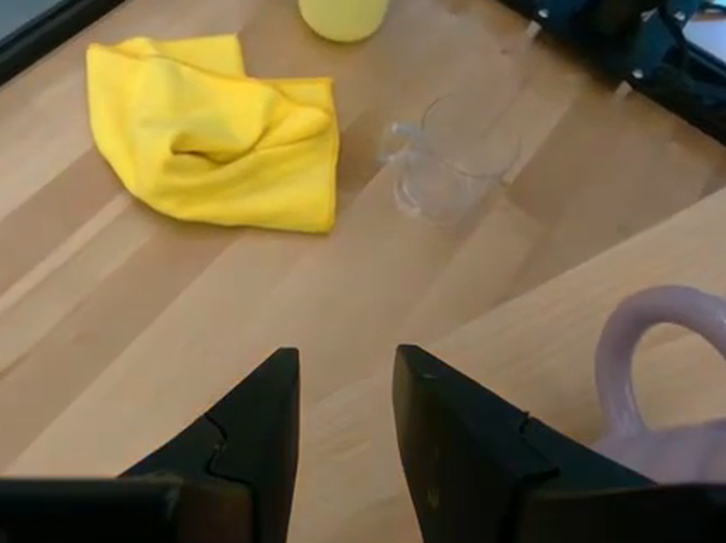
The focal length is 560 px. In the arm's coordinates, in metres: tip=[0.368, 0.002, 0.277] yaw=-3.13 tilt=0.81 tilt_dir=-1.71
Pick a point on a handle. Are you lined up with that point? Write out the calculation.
Handle: at (403, 132)
Where the gripper would land if lowered vertically: (245, 494)
Offset right in the image ≈ 0.131 m
Offset up in the image ≈ 0.303 m
Image right, in the arm's axes = (cos(yaw), sin(yaw)) = (cos(-3.13), sin(-3.13)) = (-1.000, -0.012)
Image up, in the arm's axes = (-sin(yaw), cos(yaw)) = (0.012, -1.000)
Move = offset right * image right + offset up * image up = 0.131 * (-1.000, -0.012) + 0.303 * (0.012, -1.000) = (-0.127, -0.305) m
New position = tip + move = (0.368, 0.002) + (-0.127, -0.305) = (0.241, -0.303) m
Length of the move = sqrt((-0.127)^2 + (-0.305)^2) = 0.330 m
Lined up (within 0.02 m)? 0.330 >= 0.02, so no
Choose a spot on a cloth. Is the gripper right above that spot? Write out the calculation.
Cloth: at (214, 137)
Where the gripper would land if lowered vertically: (245, 494)
Offset right in the image ≈ -0.036 m
Offset up in the image ≈ 0.254 m
Image right, in the arm's axes = (cos(yaw), sin(yaw)) = (cos(-3.13), sin(-3.13)) = (-1.000, -0.012)
Image up, in the arm's axes = (-sin(yaw), cos(yaw)) = (0.012, -1.000)
Move = offset right * image right + offset up * image up = -0.036 * (-1.000, -0.012) + 0.254 * (0.012, -1.000) = (0.039, -0.254) m
New position = tip + move = (0.368, 0.002) + (0.039, -0.254) = (0.407, -0.252) m
Length of the move = sqrt(0.039^2 + (-0.254)^2) = 0.257 m
Lined up (within 0.02 m)? 0.257 >= 0.02, so no
